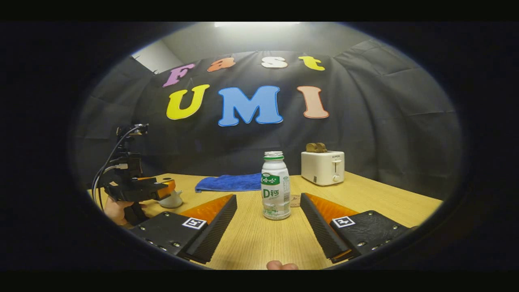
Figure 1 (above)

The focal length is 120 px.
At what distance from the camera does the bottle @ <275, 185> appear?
0.231 metres
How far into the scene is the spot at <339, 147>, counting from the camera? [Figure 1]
0.631 metres
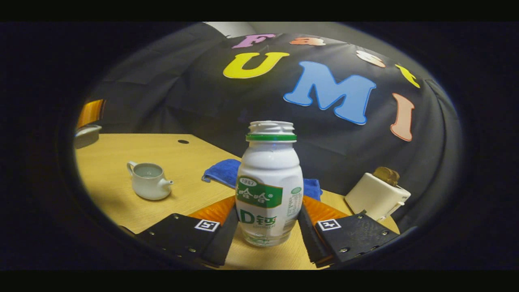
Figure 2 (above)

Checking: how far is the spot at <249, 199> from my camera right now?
0.094 metres
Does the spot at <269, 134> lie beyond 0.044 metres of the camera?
Yes
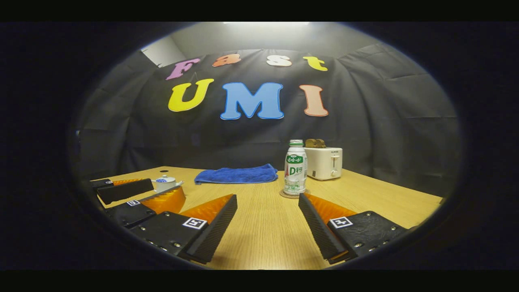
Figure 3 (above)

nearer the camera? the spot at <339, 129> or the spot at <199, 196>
The spot at <199, 196>
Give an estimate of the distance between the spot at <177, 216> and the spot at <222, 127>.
0.636 metres
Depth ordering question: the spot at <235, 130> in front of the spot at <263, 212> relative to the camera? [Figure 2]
No
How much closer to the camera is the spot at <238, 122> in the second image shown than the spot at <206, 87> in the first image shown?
0.081 metres
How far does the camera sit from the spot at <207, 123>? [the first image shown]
0.637 metres
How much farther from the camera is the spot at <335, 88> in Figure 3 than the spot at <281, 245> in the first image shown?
0.443 metres
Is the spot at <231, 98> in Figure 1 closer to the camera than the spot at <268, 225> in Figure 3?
No
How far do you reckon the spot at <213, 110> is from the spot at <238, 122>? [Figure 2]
0.186 metres
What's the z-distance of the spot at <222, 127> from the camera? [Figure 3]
0.644 metres
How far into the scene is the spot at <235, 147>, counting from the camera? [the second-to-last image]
0.556 metres
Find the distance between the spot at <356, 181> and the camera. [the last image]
0.389 metres
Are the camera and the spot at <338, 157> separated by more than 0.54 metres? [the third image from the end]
No
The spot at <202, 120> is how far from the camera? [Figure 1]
0.634 metres
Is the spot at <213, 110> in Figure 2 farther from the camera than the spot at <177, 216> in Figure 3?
Yes
